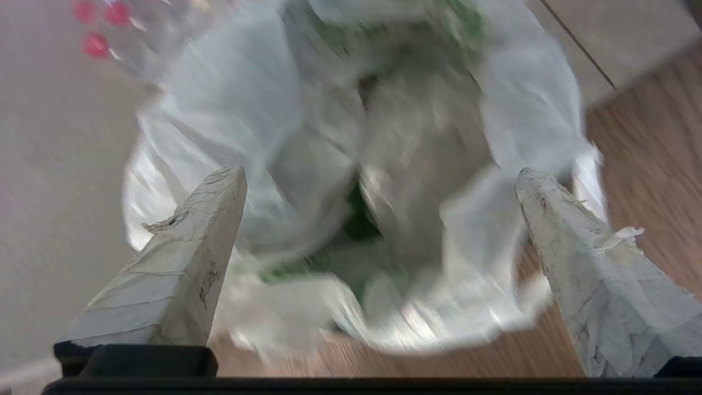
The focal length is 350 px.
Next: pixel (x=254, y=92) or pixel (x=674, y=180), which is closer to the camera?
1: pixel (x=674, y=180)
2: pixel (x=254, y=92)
2
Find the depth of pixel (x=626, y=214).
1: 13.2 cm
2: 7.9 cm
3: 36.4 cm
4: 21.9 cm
3
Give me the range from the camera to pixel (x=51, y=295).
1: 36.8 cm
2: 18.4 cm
1
